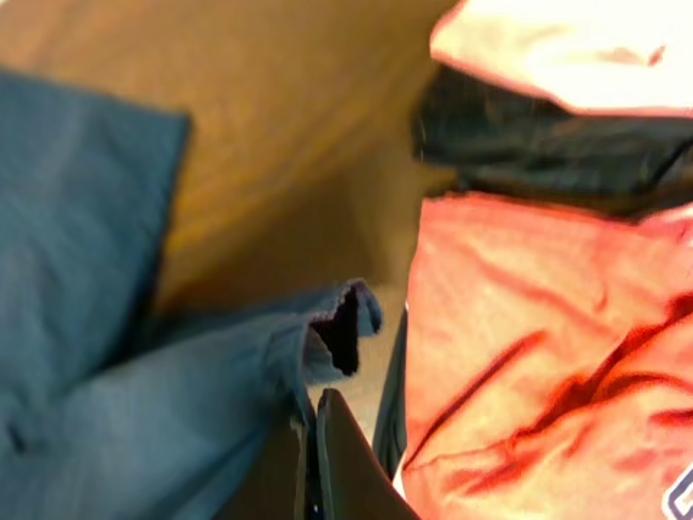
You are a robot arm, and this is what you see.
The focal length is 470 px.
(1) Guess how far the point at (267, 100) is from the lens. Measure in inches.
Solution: 14.8 inches
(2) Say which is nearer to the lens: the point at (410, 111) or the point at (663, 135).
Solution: the point at (663, 135)
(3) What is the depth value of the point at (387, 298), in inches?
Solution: 13.5 inches
